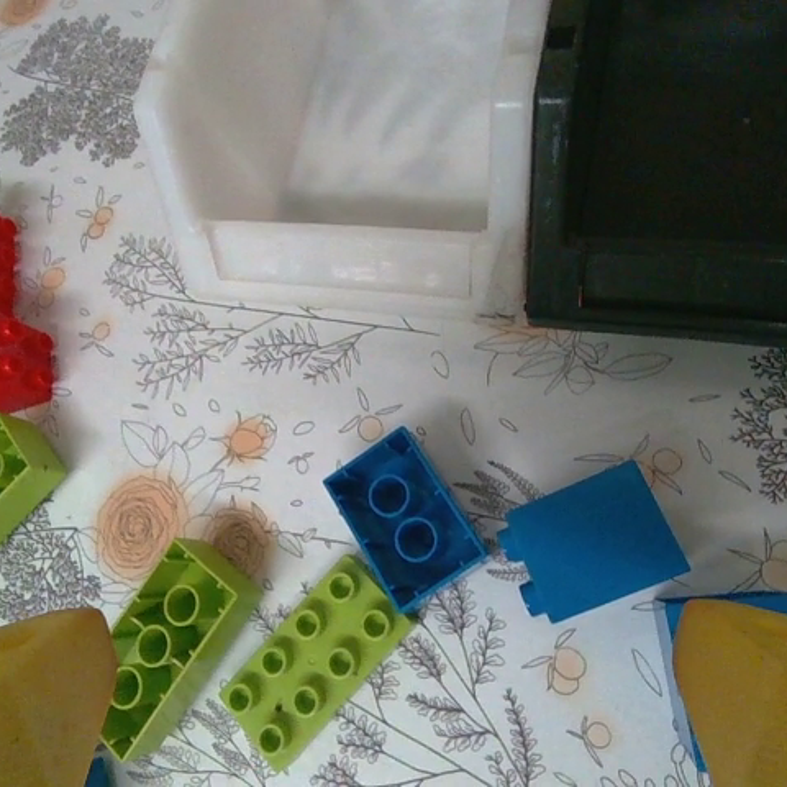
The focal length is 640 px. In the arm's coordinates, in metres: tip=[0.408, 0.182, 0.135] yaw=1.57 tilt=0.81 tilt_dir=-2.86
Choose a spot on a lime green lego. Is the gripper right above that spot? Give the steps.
Lime green lego: pixel (5, 468)
Where the gripper would land: (497, 622)
Offset right in the image ≈ -0.181 m
Offset up in the image ≈ 0.058 m
Image right, in the arm's axes = (cos(yaw), sin(yaw)) = (cos(1.57), sin(1.57)) = (0.001, 1.000)
Image up, in the arm's axes = (-sin(yaw), cos(yaw)) = (-1.000, 0.001)
Move = offset right * image right + offset up * image up = -0.181 * (0.001, 1.000) + 0.058 * (-1.000, 0.001) = (-0.058, -0.181) m
Target = tip + move = (0.408, 0.182) + (-0.058, -0.181) = (0.350, 0.001) m
Length of the move = sqrt((-0.058)^2 + (-0.181)^2) = 0.190 m
Lined up (within 0.02 m)? 0.190 >= 0.02, so no
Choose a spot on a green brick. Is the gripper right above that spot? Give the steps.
Green brick: pixel (322, 655)
Where the gripper would land: (497, 622)
Offset right in the image ≈ -0.055 m
Offset up in the image ≈ -0.009 m
Image right, in the arm's axes = (cos(yaw), sin(yaw)) = (cos(1.57), sin(1.57)) = (0.001, 1.000)
Image up, in the arm's axes = (-sin(yaw), cos(yaw)) = (-1.000, 0.001)
Move = offset right * image right + offset up * image up = -0.055 * (0.001, 1.000) + (-0.009) * (-1.000, 0.001) = (0.009, -0.055) m
Target = tip + move = (0.408, 0.182) + (0.009, -0.055) = (0.417, 0.127) m
Length of the move = sqrt(0.009^2 + (-0.055)^2) = 0.056 m
Lined up (within 0.02 m)? 0.056 >= 0.02, so no
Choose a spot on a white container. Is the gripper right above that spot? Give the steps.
White container: pixel (340, 143)
Where the gripper would land: (497, 622)
Offset right in the image ≈ -0.050 m
Offset up in the image ≈ 0.188 m
Image right, in the arm's axes = (cos(yaw), sin(yaw)) = (cos(1.57), sin(1.57)) = (0.001, 1.000)
Image up, in the arm's axes = (-sin(yaw), cos(yaw)) = (-1.000, 0.001)
Move = offset right * image right + offset up * image up = -0.050 * (0.001, 1.000) + 0.188 * (-1.000, 0.001) = (-0.188, -0.050) m
Target = tip + move = (0.408, 0.182) + (-0.188, -0.050) = (0.220, 0.132) m
Length of the move = sqrt((-0.188)^2 + (-0.050)^2) = 0.195 m
Lined up (within 0.02 m)? 0.195 >= 0.02, so no
